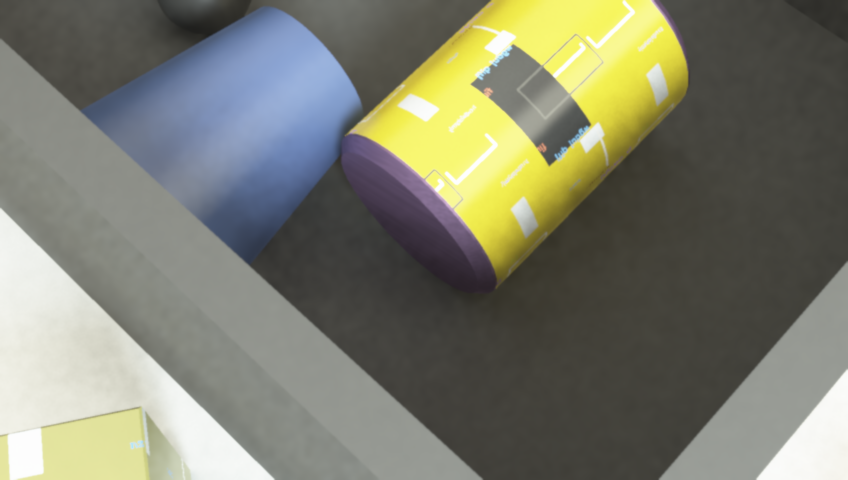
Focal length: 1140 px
Input: which one is more distant point (350, 16) or the cup at pixel (237, 125)
Reply in plain English.
Output: Point (350, 16) is further.
Input: Find the depth of point (438, 129). I need it in millimeters. Reply in plain English.
Output: It's 367 mm away.
Input: How distant is the cup at pixel (237, 125) from the can at pixel (513, 129) in millimeters? Reply in plain English.
Output: That's roughly 90 mm.
Input: Which one is less deep in the scene, point (267, 101) or point (351, 197)? Reply in plain English.
Output: Point (267, 101) is nearer the lens.
Input: Tell me how far into the scene the can at pixel (513, 129) sits, measured from the camera. I need it in millimeters. Reply in plain English.
Output: 368 mm from the camera.
Input: How far from point (351, 197) is point (267, 101) in millimeters? Reply in plain English.
Output: Best guess: 73 mm.
Input: Now find how far point (626, 426) is from point (438, 129). I need it in millimeters. Reply in plain English.
Output: I get 125 mm.
